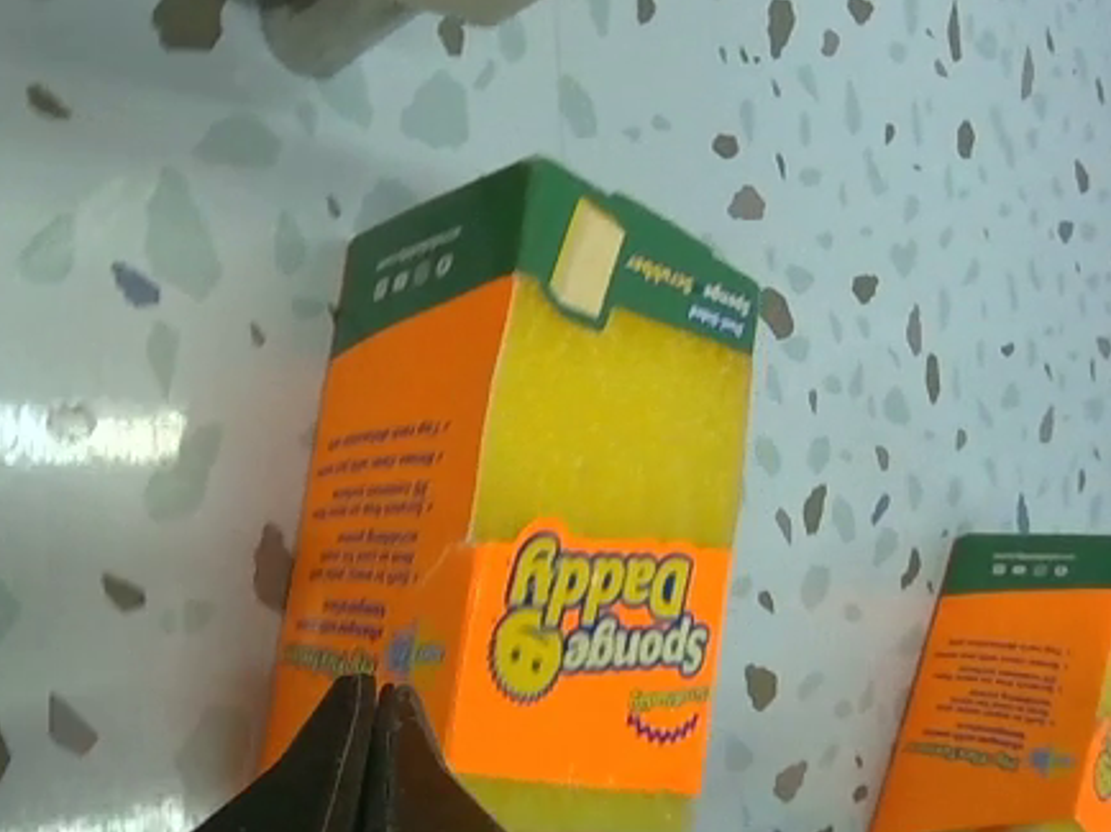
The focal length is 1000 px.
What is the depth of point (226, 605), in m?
0.21
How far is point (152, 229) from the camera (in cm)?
20.6
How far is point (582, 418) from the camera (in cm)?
18.7
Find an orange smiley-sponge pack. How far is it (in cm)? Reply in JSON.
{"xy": [513, 551], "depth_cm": 17.6}
